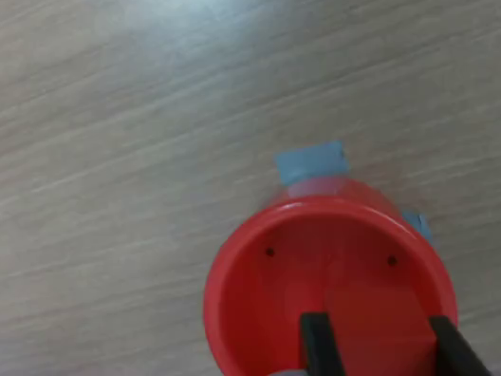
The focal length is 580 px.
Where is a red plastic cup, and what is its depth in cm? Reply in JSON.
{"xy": [330, 248], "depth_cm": 28.5}
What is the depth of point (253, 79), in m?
0.28
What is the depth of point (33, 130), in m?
0.30
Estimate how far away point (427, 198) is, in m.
0.28
